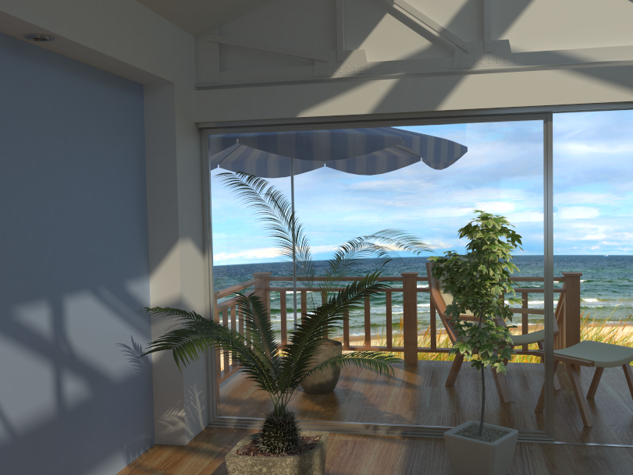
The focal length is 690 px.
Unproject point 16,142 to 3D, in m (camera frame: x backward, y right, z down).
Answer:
(-2.98, -1.29, -0.41)

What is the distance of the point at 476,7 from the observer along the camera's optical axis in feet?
13.6

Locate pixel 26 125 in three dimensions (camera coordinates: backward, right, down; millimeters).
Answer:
(-3044, -1278, -491)

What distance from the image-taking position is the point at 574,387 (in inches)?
177

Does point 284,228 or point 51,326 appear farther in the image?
point 284,228

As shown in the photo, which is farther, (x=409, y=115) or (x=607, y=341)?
(x=607, y=341)

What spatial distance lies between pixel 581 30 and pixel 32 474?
12.2ft

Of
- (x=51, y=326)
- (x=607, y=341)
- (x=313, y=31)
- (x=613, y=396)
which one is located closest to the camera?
(x=51, y=326)

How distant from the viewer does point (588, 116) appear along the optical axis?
10.2 metres

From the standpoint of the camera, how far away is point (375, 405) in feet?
14.5

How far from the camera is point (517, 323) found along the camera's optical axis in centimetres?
420

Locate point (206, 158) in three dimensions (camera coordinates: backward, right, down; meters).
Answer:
(-4.55, -0.72, -0.52)

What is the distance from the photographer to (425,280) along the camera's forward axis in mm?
4302

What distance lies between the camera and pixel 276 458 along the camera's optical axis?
131 inches

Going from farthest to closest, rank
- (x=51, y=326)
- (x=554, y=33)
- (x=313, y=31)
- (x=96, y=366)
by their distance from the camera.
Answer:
(x=313, y=31) → (x=554, y=33) → (x=96, y=366) → (x=51, y=326)

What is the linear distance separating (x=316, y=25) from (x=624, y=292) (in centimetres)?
770

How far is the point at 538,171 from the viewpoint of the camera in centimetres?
413

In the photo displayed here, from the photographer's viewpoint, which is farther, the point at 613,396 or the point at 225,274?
the point at 613,396

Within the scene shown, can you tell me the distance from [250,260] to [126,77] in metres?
1.38

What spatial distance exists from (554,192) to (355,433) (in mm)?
7092

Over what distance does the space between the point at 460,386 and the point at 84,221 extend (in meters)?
2.43

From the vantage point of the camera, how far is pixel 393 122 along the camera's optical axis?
427 centimetres

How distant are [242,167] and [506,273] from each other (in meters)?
1.85
